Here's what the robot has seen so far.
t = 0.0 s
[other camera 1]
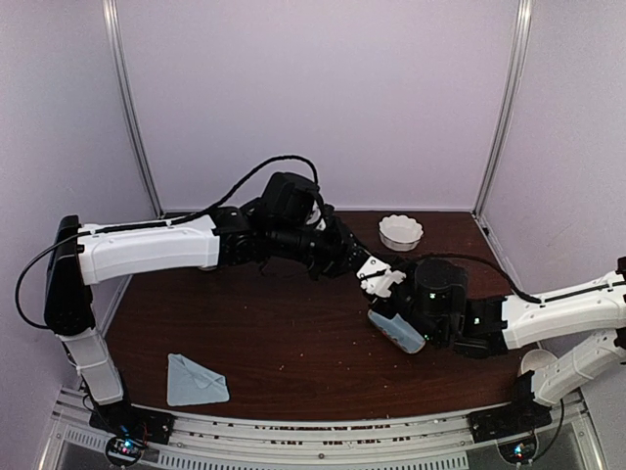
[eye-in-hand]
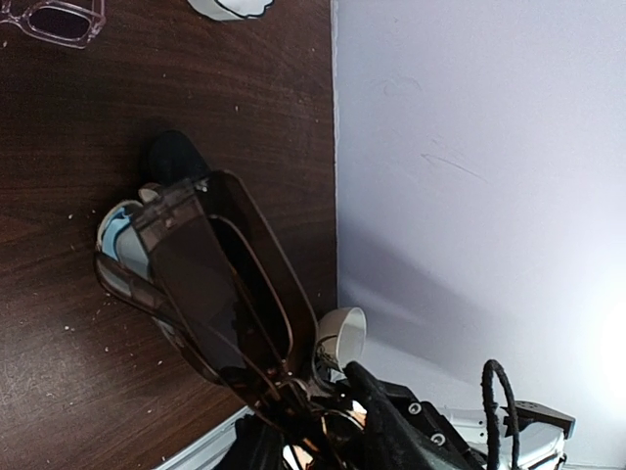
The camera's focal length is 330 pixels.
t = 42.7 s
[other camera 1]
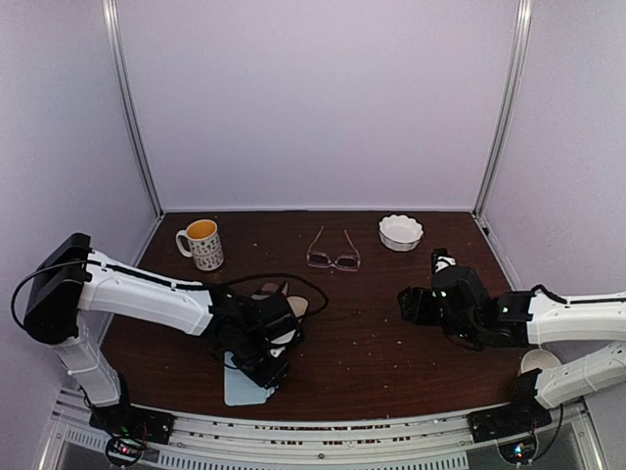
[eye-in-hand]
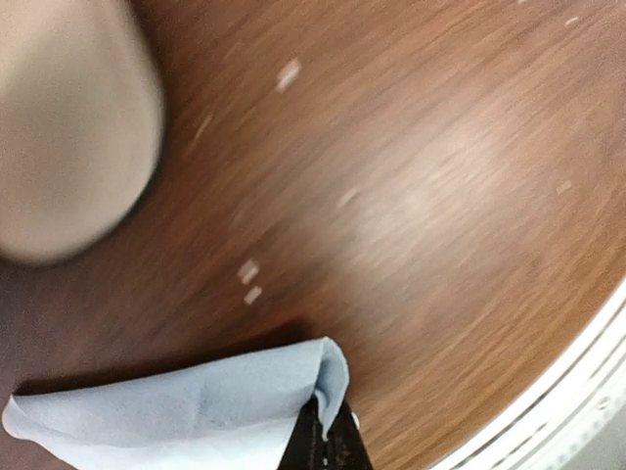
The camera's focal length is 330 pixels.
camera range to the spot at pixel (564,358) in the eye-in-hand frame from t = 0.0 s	48.1 cm
